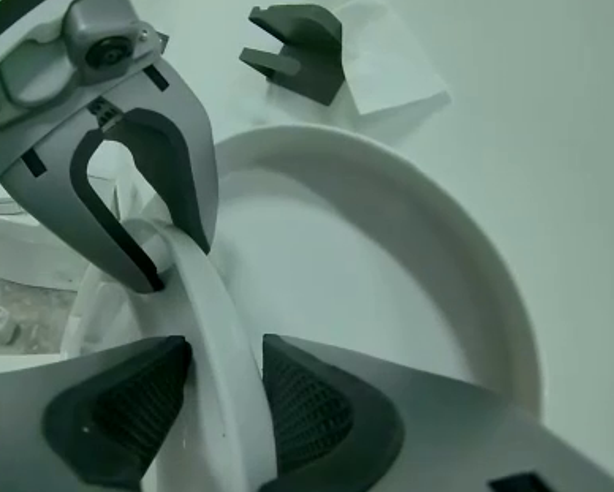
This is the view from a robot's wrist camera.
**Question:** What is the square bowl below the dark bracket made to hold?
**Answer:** The bowl is round, not square.

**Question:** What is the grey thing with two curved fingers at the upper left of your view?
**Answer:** It is another robot gripper, holding the rim of something pale.

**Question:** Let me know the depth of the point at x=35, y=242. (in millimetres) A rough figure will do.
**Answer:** 463

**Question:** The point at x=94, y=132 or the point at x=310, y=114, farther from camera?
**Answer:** point at x=310, y=114

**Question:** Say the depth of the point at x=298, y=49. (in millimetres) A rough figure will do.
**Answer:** 336

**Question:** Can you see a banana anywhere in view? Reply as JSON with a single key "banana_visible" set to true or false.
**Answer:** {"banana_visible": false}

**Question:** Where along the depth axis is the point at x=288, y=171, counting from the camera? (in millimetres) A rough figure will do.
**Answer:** 154

